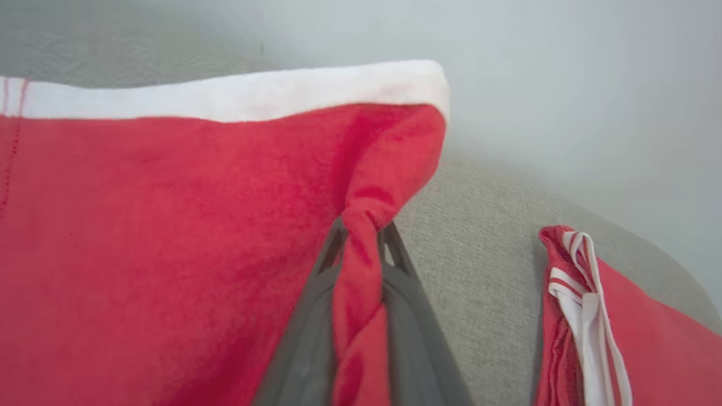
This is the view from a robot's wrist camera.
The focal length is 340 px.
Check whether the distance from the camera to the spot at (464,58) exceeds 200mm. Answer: Yes
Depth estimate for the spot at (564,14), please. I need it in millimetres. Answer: Approx. 292mm
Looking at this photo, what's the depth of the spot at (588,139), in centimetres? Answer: Approx. 35.8cm
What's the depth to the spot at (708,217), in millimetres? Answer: Approx. 366mm
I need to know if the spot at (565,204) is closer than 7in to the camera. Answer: No
